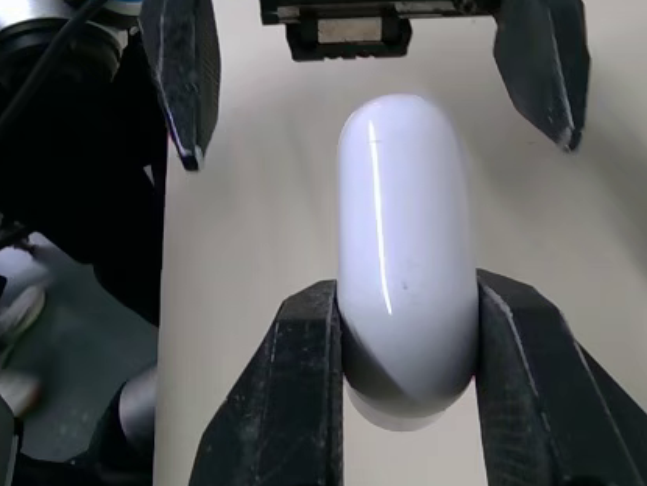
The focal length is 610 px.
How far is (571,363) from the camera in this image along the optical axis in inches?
2.65

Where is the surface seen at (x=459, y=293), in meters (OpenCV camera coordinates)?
(0.019, 0.007, 0.083)

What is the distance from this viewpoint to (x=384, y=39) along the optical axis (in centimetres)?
18.8

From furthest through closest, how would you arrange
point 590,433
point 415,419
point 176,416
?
point 176,416
point 415,419
point 590,433

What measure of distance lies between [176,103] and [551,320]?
9.7cm

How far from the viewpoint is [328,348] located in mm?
72

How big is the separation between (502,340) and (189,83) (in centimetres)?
9.7

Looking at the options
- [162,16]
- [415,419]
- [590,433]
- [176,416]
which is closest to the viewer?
[590,433]

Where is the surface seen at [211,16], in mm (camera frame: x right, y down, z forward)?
(-30, -61, 164)

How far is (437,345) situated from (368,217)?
2.2 cm

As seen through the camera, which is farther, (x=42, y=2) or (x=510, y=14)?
(x=42, y=2)

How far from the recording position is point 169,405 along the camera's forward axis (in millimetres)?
297

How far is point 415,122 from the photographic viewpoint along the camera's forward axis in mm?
97

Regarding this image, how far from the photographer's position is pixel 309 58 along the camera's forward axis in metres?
0.194

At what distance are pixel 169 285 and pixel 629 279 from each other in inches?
9.43

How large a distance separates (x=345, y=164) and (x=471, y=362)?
0.122 feet

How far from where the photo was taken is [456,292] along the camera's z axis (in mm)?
82

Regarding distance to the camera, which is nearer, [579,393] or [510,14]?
[579,393]

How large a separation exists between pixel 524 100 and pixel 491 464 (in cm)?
10.6

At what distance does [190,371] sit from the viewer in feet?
0.990

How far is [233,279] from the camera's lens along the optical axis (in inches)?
12.66

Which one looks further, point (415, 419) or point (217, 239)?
point (217, 239)

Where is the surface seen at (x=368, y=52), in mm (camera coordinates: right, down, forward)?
(15, -61, 193)
